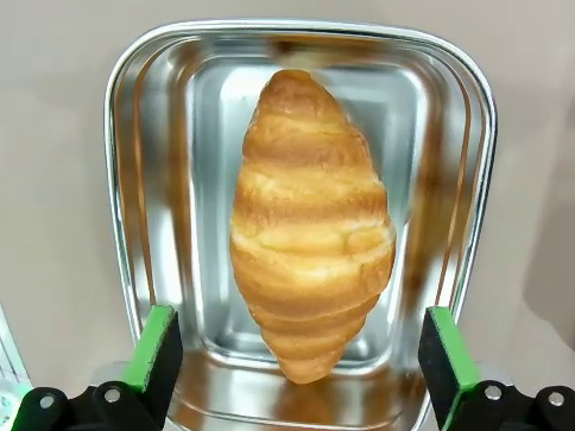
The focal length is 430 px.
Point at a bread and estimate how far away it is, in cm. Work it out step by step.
Location: (313, 234)
Opposite edges: (231, 217), (395, 240)
Size in pixels = √((395 - 231)² + (240 - 217)²) = 166 px
Physical size ≈ 6.4 cm
Depth = focal length · physical size / size in pixels = 430 · 6.4 / 166 = 16.6 cm
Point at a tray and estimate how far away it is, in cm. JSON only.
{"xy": [185, 86], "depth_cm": 17.5}
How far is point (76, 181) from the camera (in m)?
0.20
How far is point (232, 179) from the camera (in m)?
0.19
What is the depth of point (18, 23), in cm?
17.8
